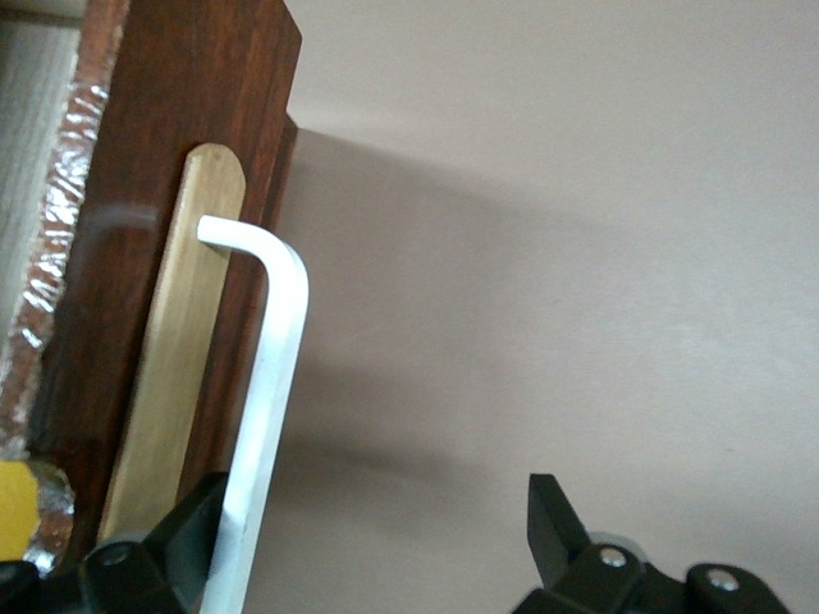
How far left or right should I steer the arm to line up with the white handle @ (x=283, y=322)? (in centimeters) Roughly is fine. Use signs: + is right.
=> -2
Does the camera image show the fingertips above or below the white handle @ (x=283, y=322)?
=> below
